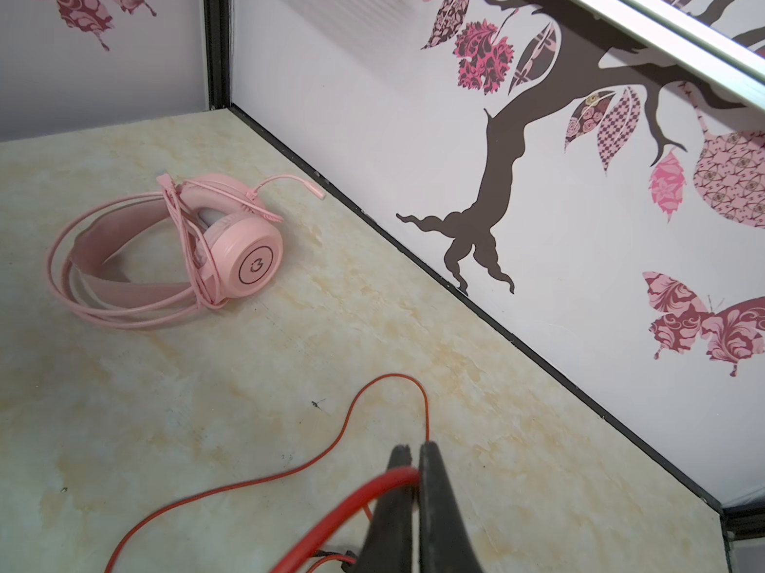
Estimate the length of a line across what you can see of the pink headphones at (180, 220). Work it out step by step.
Real size: about 16.9 cm
Opposite edges: (167, 174), (205, 307)
Size in the image = sqrt((205 - 167)^2 + (307 - 174)^2) = 138 px
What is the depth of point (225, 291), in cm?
38.1
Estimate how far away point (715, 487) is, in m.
0.545
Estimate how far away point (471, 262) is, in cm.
59.7
